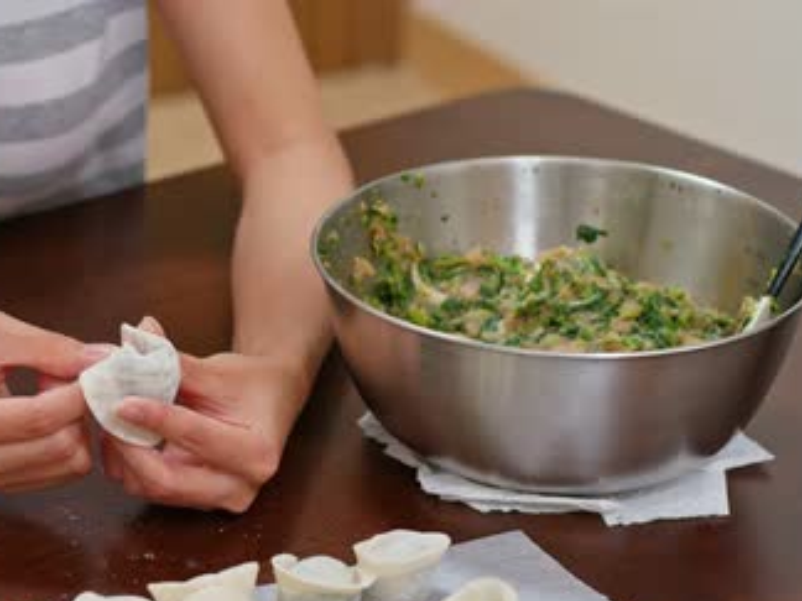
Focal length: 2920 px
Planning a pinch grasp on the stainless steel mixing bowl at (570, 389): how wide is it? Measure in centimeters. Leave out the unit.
21.8

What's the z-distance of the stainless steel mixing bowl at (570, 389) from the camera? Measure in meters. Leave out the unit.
1.339

